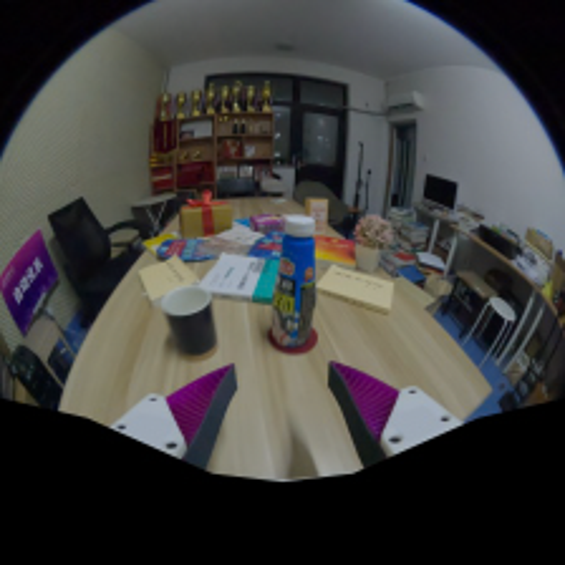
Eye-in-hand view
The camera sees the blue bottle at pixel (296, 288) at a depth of 12.8 inches.
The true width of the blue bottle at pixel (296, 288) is 2.1 inches.
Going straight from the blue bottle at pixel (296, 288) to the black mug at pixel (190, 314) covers 6.2 inches.
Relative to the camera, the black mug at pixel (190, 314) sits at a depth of 11.3 inches.
